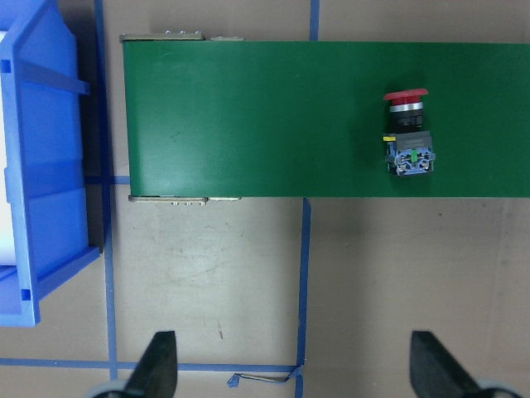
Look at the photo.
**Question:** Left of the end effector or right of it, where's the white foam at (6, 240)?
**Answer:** left

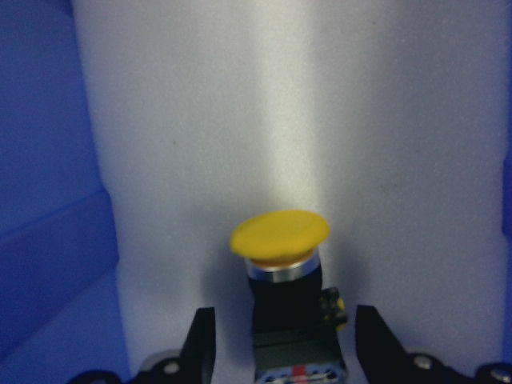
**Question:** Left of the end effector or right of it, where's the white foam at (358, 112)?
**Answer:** right

